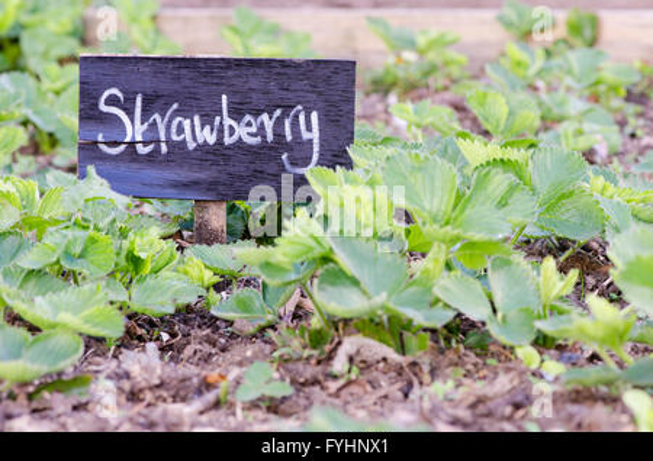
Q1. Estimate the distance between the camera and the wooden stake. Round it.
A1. 138cm

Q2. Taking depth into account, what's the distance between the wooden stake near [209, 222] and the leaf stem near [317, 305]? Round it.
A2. 28cm

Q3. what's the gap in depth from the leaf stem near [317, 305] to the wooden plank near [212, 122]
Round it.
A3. 23cm

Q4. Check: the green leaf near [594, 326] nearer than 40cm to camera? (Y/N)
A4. N

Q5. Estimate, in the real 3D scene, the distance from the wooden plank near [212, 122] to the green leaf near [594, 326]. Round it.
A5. 51cm

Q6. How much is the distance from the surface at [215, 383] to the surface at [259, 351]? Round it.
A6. 6cm

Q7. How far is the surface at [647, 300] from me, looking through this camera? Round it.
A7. 103cm

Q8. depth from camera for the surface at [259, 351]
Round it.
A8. 116cm

